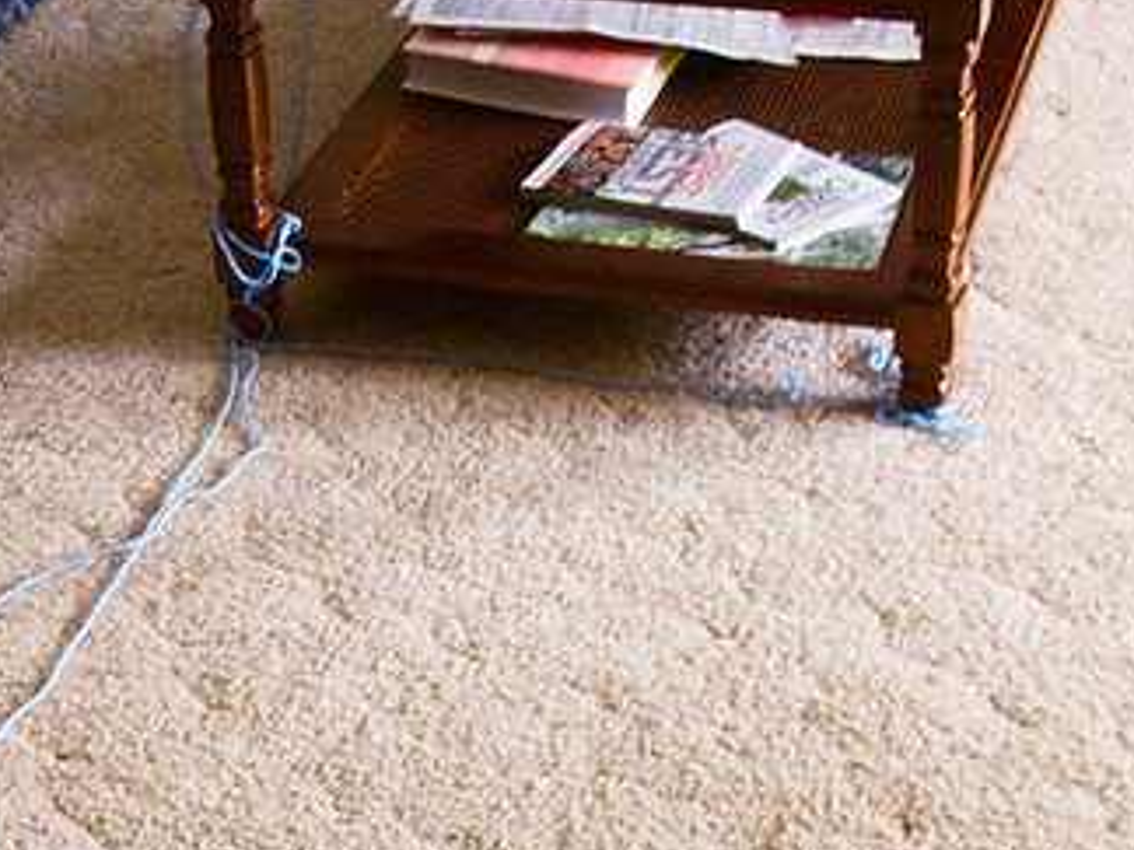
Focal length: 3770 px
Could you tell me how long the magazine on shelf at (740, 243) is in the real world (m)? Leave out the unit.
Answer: 0.23
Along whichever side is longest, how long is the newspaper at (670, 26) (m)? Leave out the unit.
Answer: 0.36
